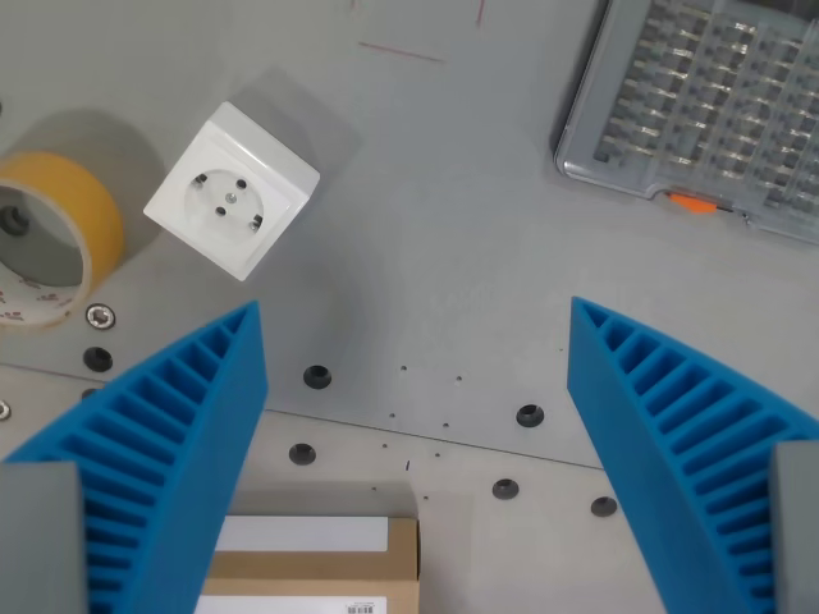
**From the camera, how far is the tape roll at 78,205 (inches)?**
approximately 15.8 in

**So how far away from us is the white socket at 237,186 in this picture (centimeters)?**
approximately 40.4 cm

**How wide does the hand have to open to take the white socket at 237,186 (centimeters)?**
approximately 6.1 cm

